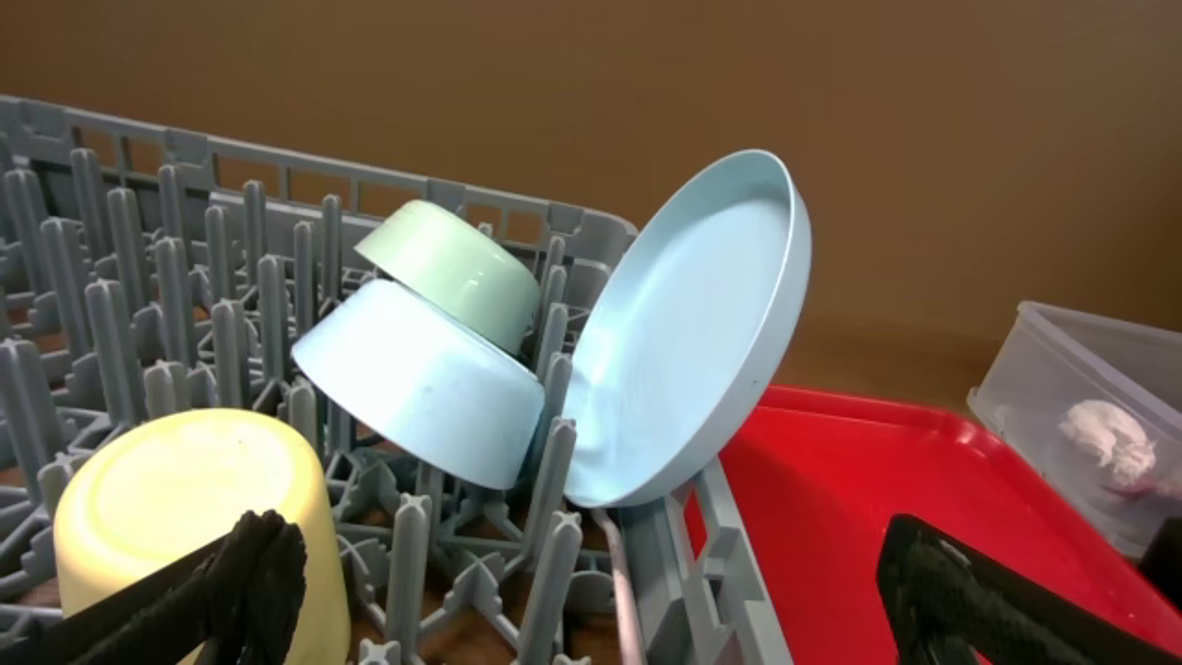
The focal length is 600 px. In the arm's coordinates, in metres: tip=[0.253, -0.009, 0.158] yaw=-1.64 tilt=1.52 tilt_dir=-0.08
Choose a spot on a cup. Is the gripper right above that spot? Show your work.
Cup: pixel (185, 508)
Going straight down, the gripper lands: below the picture
Offset right in the picture ≈ -0.088 m
Offset up in the picture ≈ 0.037 m
Picture right, in the arm's axes = (cos(yaw), sin(yaw)) = (cos(-1.64), sin(-1.64)) = (-0.069, -0.998)
Picture up, in the arm's axes = (-sin(yaw), cos(yaw)) = (0.998, -0.069)
Move = offset right × picture right + offset up × picture up = -0.088 × (-0.069, -0.998) + 0.037 × (0.998, -0.069) = (0.043, 0.085) m
Goal = tip + move = (0.253, -0.009) + (0.043, 0.085) = (0.296, 0.076) m
Distance to move = √(0.043² + 0.085²) = 0.095 m
Lined up (within 0.02 m)? 0.095 ≥ 0.02, so no
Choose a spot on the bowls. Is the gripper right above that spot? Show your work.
Bowls: pixel (425, 377)
Going straight down, the gripper lands: below the picture
Offset right in the picture ≈ -0.051 m
Offset up in the picture ≈ 0.126 m
Picture right, in the arm's axes = (cos(yaw), sin(yaw)) = (cos(-1.64), sin(-1.64)) = (-0.069, -0.998)
Picture up, in the arm's axes = (-sin(yaw), cos(yaw)) = (0.998, -0.069)
Move = offset right × picture right + offset up × picture up = -0.051 × (-0.069, -0.998) + 0.126 × (0.998, -0.069) = (0.129, 0.042) m
Goal = tip + move = (0.253, -0.009) + (0.129, 0.042) = (0.382, 0.033) m
Distance to move = √(0.129² + 0.042²) = 0.136 m
Lined up (within 0.02 m)? 0.136 ≥ 0.02, so no
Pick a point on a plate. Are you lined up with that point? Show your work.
Plate: pixel (693, 333)
Going straight down, the gripper lands: below the picture
Offset right in the picture ≈ 0.065 m
Offset up in the picture ≈ 0.199 m
Picture right, in the arm's axes = (cos(yaw), sin(yaw)) = (cos(-1.64), sin(-1.64)) = (-0.069, -0.998)
Picture up, in the arm's axes = (-sin(yaw), cos(yaw)) = (0.998, -0.069)
Move = offset right × picture right + offset up × picture up = 0.065 × (-0.069, -0.998) + 0.199 × (0.998, -0.069) = (0.194, -0.079) m
Goal = tip + move = (0.253, -0.009) + (0.194, -0.079) = (0.447, -0.088) m
Distance to move = √(0.194² + (-0.079)²) = 0.209 m
Lined up (within 0.02 m)? 0.209 ≥ 0.02, so no
